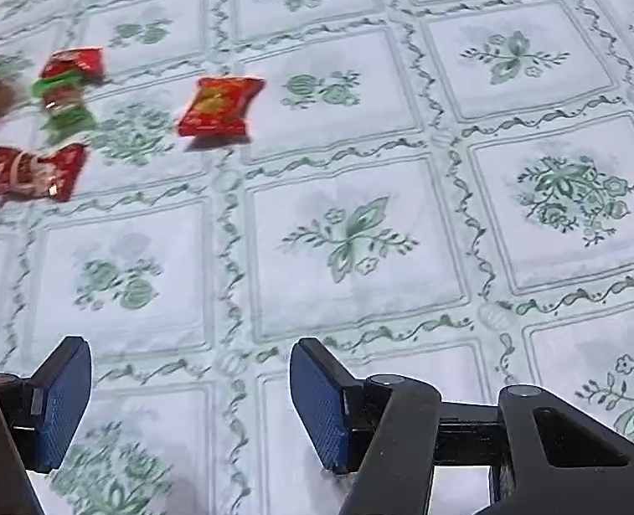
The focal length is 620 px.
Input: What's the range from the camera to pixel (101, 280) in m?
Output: Approximately 0.262 meters.
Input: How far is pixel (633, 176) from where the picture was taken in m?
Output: Approximately 0.246 meters.
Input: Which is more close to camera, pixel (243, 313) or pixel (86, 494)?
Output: Pixel (86, 494).
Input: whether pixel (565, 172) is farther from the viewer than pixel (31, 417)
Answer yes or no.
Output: Yes.
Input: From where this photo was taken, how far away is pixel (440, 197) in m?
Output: Approximately 0.259 meters.
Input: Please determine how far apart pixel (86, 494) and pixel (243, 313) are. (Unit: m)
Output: Approximately 0.093 meters.
